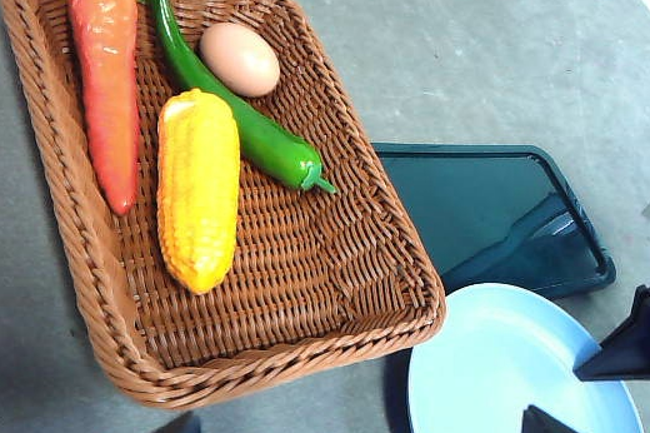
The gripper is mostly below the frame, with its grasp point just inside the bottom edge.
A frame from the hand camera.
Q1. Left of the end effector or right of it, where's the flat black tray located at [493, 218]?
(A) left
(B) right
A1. (B)

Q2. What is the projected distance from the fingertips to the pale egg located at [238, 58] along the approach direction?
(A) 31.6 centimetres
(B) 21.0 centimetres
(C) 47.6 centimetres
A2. (A)

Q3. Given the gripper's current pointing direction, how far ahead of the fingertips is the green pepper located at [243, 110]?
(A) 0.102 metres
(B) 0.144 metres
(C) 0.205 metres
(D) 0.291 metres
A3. (D)

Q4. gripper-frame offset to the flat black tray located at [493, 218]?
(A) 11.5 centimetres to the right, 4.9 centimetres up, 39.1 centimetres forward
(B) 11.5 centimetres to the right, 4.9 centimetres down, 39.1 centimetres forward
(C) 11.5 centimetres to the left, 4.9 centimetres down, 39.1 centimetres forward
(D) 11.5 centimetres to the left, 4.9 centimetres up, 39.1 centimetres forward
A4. (B)

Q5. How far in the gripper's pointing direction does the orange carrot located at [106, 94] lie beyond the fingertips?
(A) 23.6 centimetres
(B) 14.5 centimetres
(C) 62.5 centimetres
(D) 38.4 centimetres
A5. (A)

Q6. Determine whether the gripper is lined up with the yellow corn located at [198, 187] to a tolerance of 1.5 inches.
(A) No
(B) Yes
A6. (A)

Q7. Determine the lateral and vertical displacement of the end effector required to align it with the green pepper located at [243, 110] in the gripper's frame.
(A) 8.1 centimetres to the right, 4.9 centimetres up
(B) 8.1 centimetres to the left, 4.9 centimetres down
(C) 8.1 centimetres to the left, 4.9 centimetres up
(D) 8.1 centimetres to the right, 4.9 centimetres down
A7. (C)

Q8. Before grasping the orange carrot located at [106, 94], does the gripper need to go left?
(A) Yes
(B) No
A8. (A)

